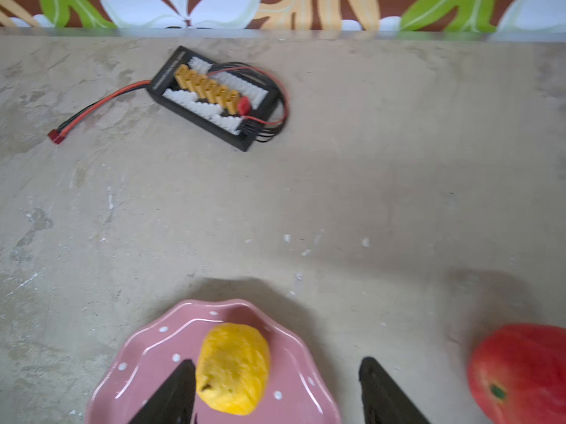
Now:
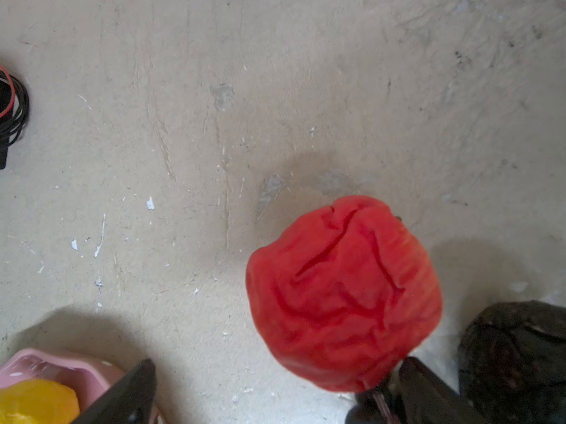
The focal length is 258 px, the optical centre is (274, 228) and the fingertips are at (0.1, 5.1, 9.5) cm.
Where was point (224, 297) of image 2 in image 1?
[406, 342]
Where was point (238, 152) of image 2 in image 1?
[450, 244]
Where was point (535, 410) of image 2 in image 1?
out of view
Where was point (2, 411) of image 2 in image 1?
[249, 344]
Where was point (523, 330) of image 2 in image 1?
out of view
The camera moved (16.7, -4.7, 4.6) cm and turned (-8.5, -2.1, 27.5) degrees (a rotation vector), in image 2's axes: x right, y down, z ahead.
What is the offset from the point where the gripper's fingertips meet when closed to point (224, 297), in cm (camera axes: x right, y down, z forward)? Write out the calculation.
Match in image 1: (406, 342)
Lens distortion: small
Corrected for the turn = (406, 342) rotated by (8.5, 2.1, -27.5) degrees = (442, 229)
Parallax in x = 442 - 224 = 218 px
Pixels from centre = 442 - 274 = 168 px
Depth = (focal length × move right - pixels from centre × move ahead) / parallax = (258 × 16.7 - 168 × 4.6) / 218 = (4308.6 - 772.8) / 218 = 3535.8 / 218 = 16.2 cm
Right of the camera ≈ -3.2 cm
Down from the camera ≈ 4.1 cm
Offset = (right, down, depth) - fingertips = (-3.2, 4.1, 16.2) - (0.1, 5.1, 9.5) = (-3.3, -1.0, 6.7) cm
Between the fingers? no
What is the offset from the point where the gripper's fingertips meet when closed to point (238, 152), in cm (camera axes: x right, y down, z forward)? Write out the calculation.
Match in image 1: (450, 244)
Lens distortion: small
Corrected for the turn = (450, 244) rotated by (8.5, 2.1, -27.5) degrees = (446, 117)
Parallax in x = 446 - 238 = 208 px
Pixels from centre = 446 - 274 = 172 px
Depth = (focal length × move right - pixels from centre × move ahead) / parallax = (258 × 16.7 - 172 × 4.6) / 208 = (4308.6 - 791.2) / 208 = 3517.4 / 208 = 16.9 cm
Right of the camera ≈ -2.4 cm
Down from the camera ≈ -4.7 cm
Offset = (right, down, depth) - fingertips = (-2.4, -4.7, 16.9) - (0.1, 5.1, 9.5) = (-2.5, -9.8, 7.4) cm
Between the fingers? no
